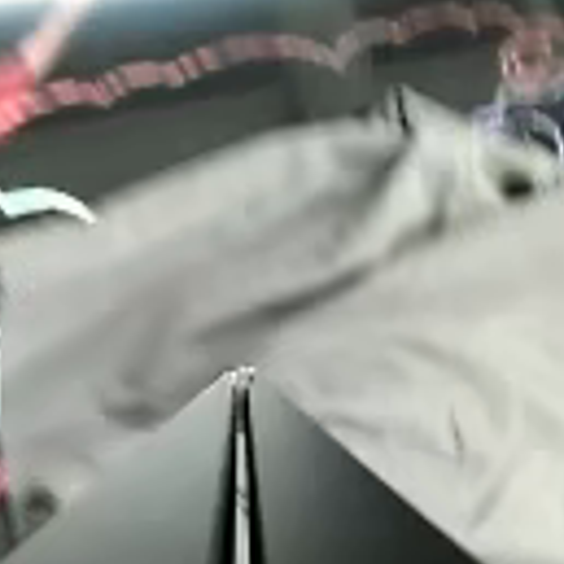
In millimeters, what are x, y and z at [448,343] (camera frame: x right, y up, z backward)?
(67, -25, -433)

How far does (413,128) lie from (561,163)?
79 mm

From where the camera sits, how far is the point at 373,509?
0.128m

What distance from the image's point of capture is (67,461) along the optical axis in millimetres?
387

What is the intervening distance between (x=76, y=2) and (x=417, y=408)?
210 mm

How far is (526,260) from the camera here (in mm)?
458

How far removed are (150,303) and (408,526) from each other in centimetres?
29.2

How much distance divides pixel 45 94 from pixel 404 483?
20.8 cm

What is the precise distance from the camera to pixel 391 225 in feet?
1.426

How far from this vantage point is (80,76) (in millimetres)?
405

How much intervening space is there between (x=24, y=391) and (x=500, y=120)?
241 millimetres

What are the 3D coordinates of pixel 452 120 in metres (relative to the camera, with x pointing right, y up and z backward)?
(0.075, 0.071, -0.466)

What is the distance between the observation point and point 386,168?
0.446m

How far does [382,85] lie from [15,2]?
0.159 meters

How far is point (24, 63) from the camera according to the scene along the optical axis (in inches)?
15.62

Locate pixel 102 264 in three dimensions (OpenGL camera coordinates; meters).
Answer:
(-0.070, 0.007, -0.407)

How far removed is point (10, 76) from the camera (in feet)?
1.296

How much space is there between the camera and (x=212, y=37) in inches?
16.76
